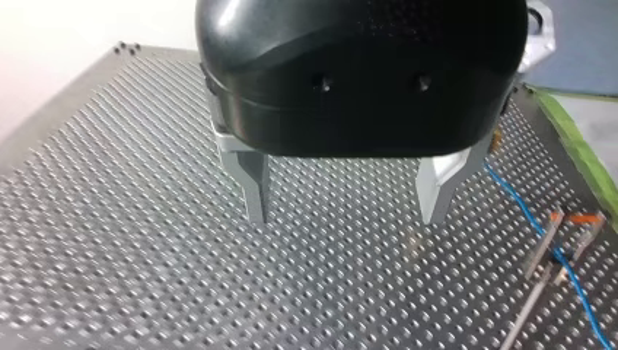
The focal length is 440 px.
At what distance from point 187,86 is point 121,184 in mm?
285

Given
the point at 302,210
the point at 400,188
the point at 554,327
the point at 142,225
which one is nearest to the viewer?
the point at 554,327

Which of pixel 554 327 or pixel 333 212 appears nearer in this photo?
pixel 554 327

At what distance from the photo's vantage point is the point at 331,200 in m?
0.541

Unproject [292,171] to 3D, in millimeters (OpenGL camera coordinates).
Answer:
(-29, 23, -585)

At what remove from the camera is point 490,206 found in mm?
556

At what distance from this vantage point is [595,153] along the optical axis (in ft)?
2.252

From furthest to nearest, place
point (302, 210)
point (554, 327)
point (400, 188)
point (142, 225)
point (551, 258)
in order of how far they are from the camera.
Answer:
point (400, 188)
point (302, 210)
point (142, 225)
point (554, 327)
point (551, 258)

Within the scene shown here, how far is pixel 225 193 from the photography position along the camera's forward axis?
538 millimetres

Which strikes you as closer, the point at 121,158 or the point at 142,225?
the point at 142,225

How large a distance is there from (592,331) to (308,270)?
0.893ft

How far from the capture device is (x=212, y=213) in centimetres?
50.6

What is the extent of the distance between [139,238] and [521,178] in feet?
1.628

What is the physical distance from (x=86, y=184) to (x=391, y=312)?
382 mm

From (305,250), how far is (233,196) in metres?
0.123

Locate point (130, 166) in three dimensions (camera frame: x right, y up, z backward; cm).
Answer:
(-23.4, 2.8, -56.6)

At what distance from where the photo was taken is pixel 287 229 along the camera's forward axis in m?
0.499

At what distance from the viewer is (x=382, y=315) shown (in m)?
0.411

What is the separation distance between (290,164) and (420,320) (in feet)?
0.909

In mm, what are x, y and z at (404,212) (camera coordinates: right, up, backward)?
(109, -28, -535)

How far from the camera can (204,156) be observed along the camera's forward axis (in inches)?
23.48

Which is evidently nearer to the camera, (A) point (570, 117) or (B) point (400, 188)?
(B) point (400, 188)

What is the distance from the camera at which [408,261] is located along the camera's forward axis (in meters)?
0.468
